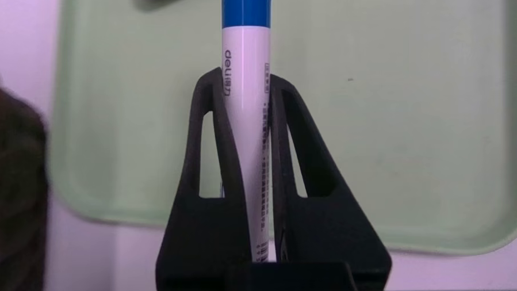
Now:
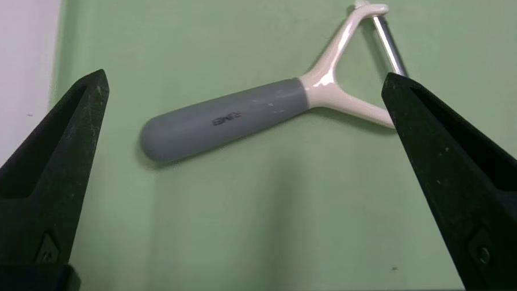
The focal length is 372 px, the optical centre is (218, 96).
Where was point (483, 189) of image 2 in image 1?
on the gripper
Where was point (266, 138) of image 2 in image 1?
out of view
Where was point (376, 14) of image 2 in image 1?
out of view
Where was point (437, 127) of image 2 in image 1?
on the gripper
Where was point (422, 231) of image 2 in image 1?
[376, 46]
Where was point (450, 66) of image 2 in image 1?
out of view
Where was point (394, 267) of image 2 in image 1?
[350, 77]
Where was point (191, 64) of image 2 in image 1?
out of view
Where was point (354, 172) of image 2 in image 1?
[316, 0]
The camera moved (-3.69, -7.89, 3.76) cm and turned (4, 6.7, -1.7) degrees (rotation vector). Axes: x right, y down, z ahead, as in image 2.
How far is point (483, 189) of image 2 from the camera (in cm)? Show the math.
In image 1: it moves with the camera, so can't triangulate
Estimated depth ≈ 7.6 cm
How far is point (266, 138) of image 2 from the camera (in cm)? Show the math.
In image 1: out of view, so can't triangulate
Estimated depth ≈ 19.7 cm
